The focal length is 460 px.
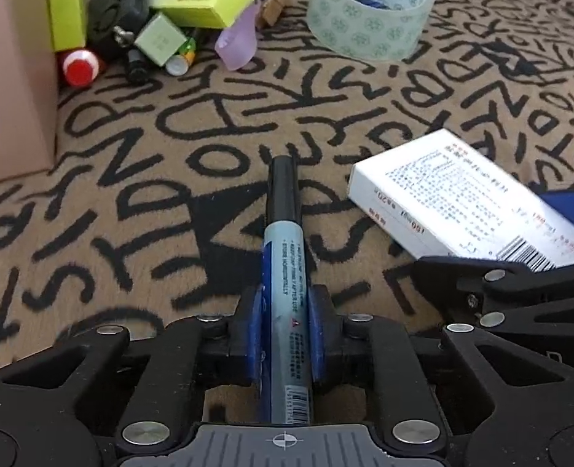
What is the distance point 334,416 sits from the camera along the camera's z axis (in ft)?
0.460

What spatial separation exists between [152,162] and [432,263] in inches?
5.53

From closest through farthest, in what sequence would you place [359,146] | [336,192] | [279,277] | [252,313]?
[252,313] → [279,277] → [336,192] → [359,146]

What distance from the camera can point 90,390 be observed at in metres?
0.074

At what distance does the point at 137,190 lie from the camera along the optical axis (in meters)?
0.206

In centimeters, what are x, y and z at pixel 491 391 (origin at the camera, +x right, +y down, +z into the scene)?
(3.5, 2.8, 7.1)

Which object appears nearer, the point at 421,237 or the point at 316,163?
the point at 421,237

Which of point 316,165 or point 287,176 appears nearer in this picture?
point 287,176

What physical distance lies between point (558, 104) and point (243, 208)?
0.255 metres

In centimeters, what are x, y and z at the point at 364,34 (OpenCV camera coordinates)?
(5.4, -13.7, 29.5)

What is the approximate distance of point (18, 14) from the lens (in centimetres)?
15.6

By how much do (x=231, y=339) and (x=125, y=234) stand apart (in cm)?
10.3

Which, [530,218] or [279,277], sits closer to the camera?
[279,277]

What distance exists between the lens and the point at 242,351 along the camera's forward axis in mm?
101

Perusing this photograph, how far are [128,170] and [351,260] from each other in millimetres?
114

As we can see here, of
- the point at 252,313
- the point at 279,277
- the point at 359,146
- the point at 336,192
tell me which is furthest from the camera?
the point at 359,146

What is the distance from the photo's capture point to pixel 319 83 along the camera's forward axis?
0.924 ft

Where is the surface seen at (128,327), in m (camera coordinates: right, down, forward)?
(-0.059, 0.036, 0.162)

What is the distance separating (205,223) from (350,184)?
6.8 centimetres

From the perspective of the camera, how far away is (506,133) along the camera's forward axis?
10.40 inches

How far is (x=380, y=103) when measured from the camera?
0.274 m

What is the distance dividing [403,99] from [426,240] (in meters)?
0.131

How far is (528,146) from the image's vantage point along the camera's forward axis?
0.256 m
